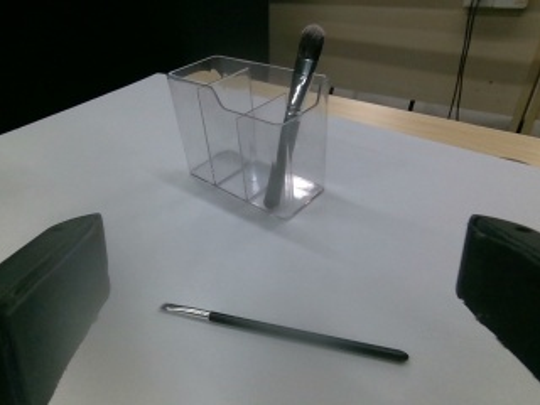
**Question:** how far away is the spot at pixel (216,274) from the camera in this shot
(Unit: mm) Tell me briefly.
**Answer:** Looks like 257 millimeters.

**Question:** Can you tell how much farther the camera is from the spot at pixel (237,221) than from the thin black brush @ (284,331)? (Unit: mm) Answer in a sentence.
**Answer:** The spot at pixel (237,221) is farther by 85 millimeters.

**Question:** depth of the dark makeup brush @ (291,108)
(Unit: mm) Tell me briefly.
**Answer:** Roughly 280 millimeters from the viewpoint.

